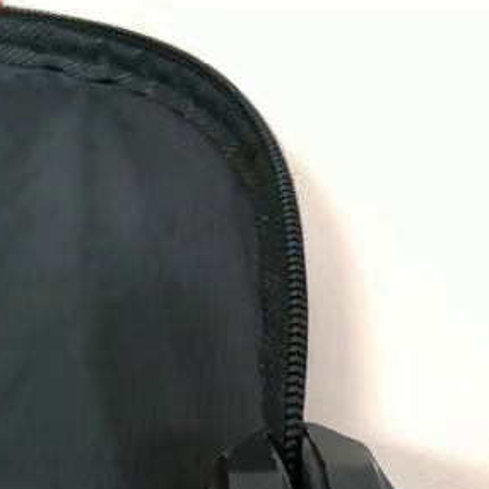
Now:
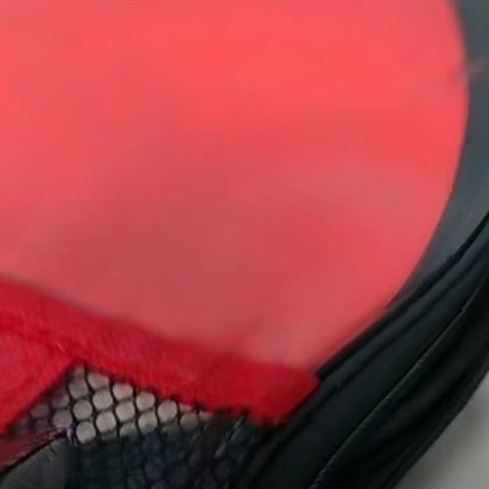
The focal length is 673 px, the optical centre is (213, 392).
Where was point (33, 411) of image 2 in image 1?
out of view
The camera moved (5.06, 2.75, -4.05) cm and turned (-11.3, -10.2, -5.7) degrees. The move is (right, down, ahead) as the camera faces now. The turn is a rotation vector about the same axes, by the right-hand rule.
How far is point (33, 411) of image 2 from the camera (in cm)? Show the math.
In image 1: out of view, so can't triangulate
Depth ≈ 11.2 cm
